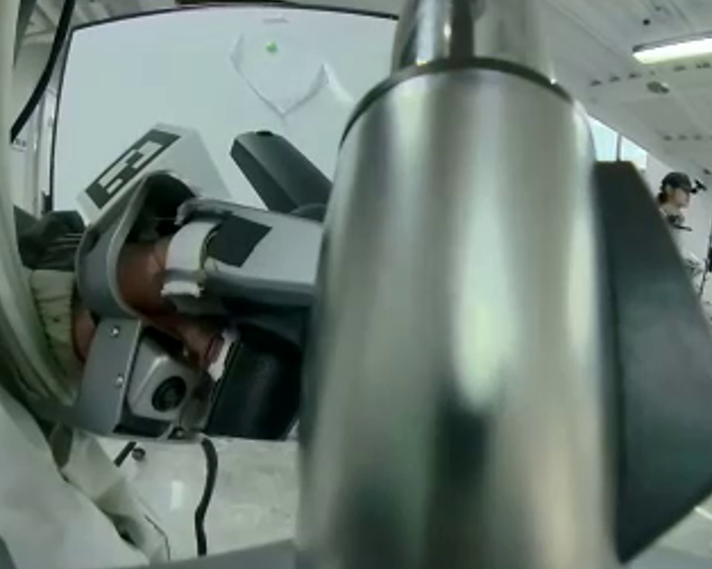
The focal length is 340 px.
Give the depth of the silver wand seen at x=463, y=375 relative to the camera. [cm]
=> Around 8.7 centimetres
What's the camera depth reading for pixel x=495, y=431? [cm]
=> Around 8.1 centimetres
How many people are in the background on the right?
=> There is one person in the background on the right.
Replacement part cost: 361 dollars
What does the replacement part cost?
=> 361 dollars
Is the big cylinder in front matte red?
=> No, the big cylinder in front is shiny silver.
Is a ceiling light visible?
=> Yes, at the upper right.
